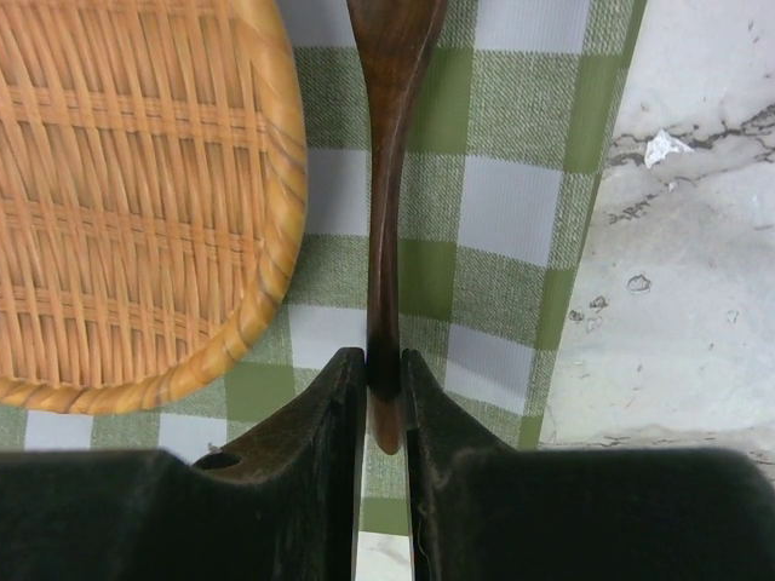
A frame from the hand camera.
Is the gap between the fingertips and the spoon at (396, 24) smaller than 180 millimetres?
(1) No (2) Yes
(2) Yes
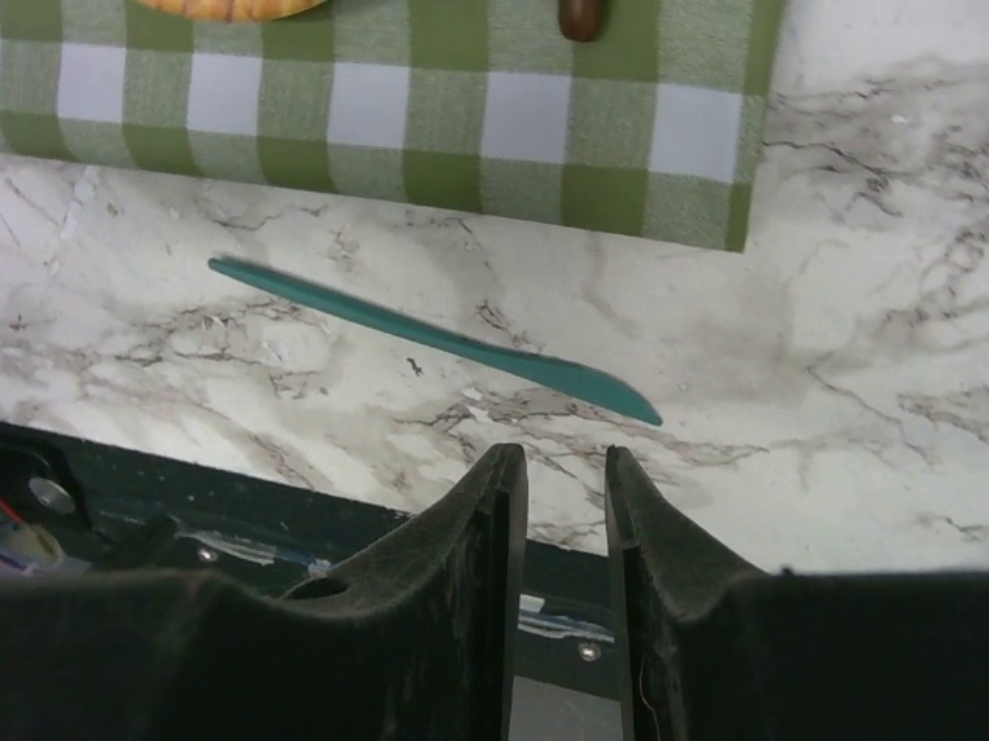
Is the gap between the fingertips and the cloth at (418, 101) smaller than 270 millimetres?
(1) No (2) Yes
(2) Yes
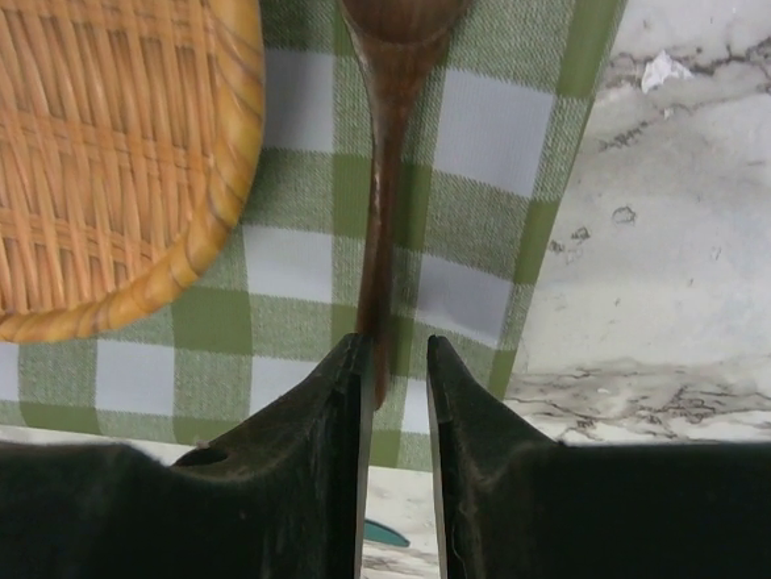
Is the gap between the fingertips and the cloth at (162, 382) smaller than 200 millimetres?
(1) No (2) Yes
(2) Yes
